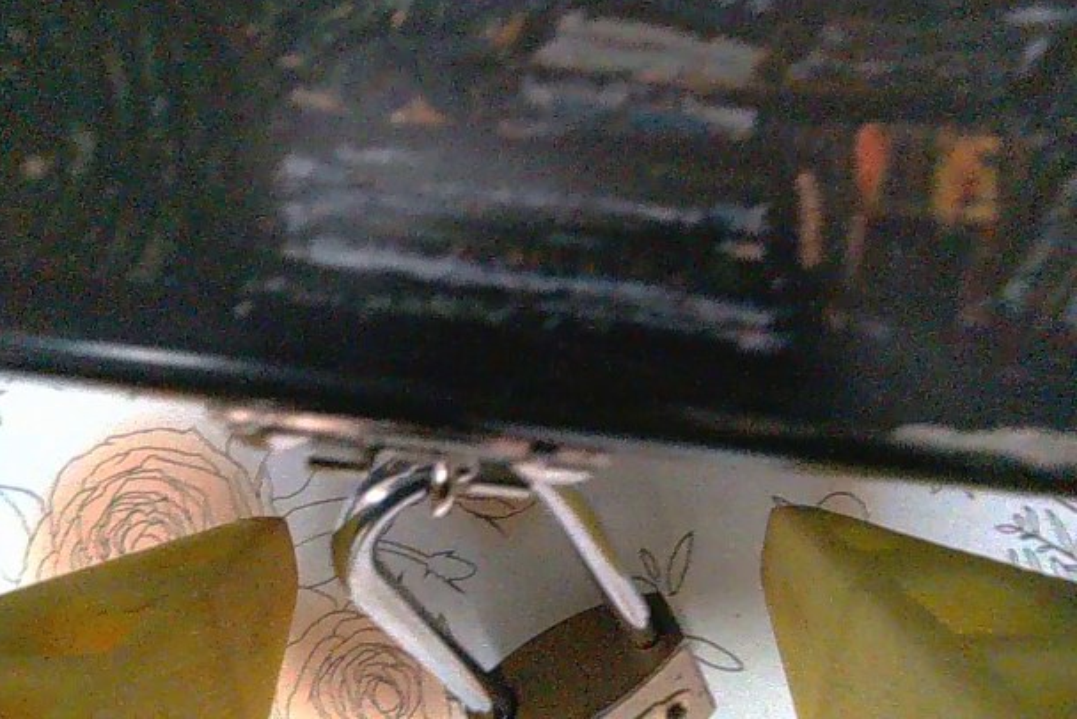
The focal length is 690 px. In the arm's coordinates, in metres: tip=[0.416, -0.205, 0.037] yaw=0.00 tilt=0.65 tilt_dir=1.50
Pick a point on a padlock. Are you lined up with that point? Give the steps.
Padlock: pixel (618, 661)
Where the gripper would land if lowered straight down: (521, 526)
Gap right in the image ≈ 0.011 m
Gap up in the image ≈ -0.014 m
Image right, in the arm's axes = (cos(yaw), sin(yaw)) = (cos(0.00), sin(0.00)) = (1.000, 0.000)
Image up, in the arm's axes = (-sin(yaw), cos(yaw)) = (0.000, 1.000)
Move = gap right * image right + gap up * image up = 0.011 * (1.000, 0.000) + (-0.014) * (0.000, 1.000) = (0.011, -0.014) m
New position = tip + move = (0.416, -0.205) + (0.011, -0.014) = (0.427, -0.219) m
Distance to move = sqrt(0.011^2 + (-0.014)^2) = 0.018 m
Lined up (within 0.02 m)? 0.018 < 0.02, so yes
